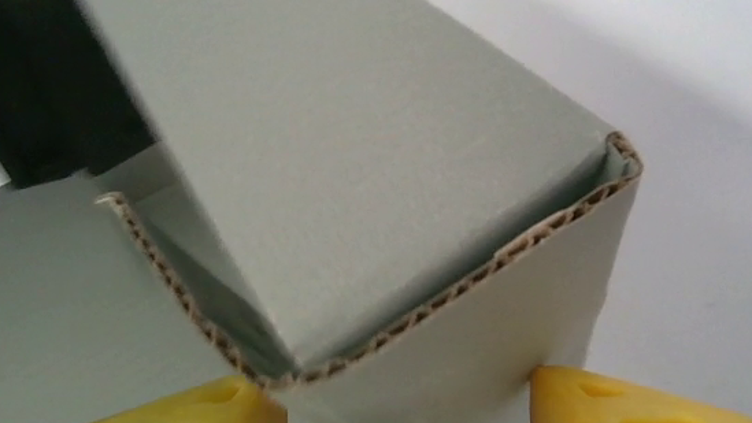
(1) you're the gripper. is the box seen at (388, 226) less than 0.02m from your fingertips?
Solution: No.
